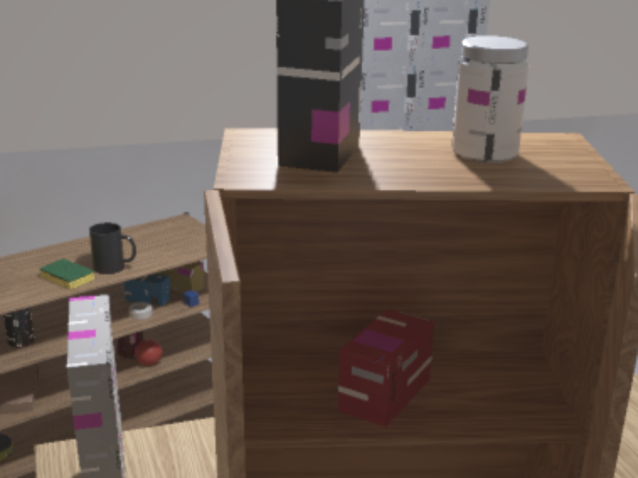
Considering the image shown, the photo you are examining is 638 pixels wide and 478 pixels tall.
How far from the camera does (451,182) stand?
928 mm

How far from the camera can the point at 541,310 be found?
1183mm

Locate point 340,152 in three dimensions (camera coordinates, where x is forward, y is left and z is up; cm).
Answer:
(94.9, -2.3, 8.7)

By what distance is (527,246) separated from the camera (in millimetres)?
1146

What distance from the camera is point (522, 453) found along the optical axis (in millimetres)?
1273

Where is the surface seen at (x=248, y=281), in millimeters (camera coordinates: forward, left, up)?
(1153, 86, -53)

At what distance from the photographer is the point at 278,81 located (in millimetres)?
928

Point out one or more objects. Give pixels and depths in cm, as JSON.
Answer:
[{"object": "box", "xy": [319, 74], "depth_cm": 91.3}]

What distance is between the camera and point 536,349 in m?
1.21

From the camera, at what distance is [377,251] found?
3.747 feet

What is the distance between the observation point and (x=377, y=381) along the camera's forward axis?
3.361ft
